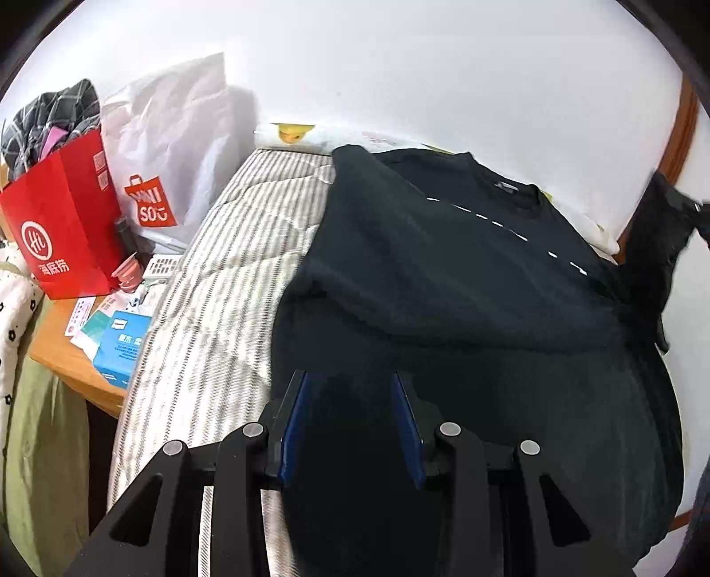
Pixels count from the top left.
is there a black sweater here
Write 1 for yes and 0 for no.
1
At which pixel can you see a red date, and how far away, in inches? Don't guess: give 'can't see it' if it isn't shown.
can't see it
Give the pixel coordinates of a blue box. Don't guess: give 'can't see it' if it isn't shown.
(120,346)
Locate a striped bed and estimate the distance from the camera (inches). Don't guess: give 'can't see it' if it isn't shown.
(222,289), 7 in
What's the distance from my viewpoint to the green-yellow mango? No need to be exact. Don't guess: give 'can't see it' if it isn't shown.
can't see it
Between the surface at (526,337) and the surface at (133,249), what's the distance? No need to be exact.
22 in.
